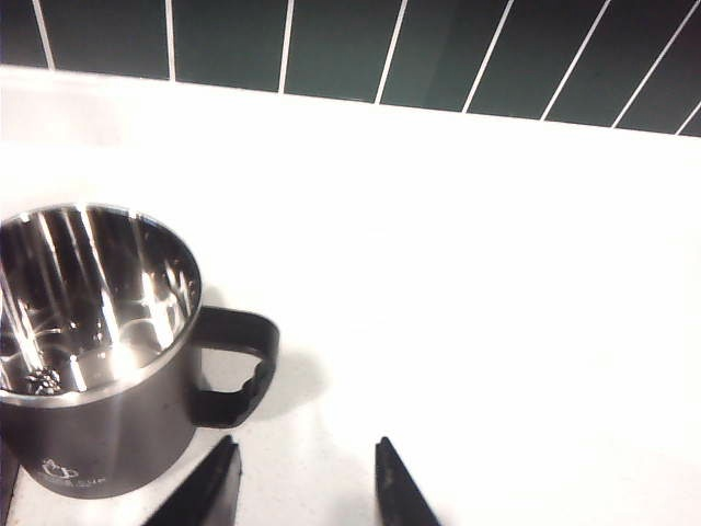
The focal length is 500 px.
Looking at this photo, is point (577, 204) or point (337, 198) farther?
point (577, 204)

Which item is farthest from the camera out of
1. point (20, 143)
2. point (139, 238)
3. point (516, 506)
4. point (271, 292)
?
point (20, 143)

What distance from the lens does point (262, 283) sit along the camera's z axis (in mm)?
331

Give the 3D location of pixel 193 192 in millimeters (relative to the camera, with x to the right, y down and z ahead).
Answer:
(-122, -52, 372)

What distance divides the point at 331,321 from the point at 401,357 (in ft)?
0.166

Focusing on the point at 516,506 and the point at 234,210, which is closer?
the point at 516,506

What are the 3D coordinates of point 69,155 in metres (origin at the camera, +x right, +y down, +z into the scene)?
(-0.211, -0.078, 0.368)

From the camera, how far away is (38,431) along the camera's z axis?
169 millimetres

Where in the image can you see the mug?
(93, 340)

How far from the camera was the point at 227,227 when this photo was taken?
35.6cm

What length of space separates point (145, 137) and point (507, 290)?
11.68 inches

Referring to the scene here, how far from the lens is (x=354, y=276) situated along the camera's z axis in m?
0.353

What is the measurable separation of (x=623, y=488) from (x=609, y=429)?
0.120 ft

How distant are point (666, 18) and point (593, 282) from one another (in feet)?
0.699

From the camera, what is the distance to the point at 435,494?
0.264 m

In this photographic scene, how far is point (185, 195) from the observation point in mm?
368

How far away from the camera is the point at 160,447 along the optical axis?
218mm

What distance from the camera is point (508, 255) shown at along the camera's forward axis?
0.404 m
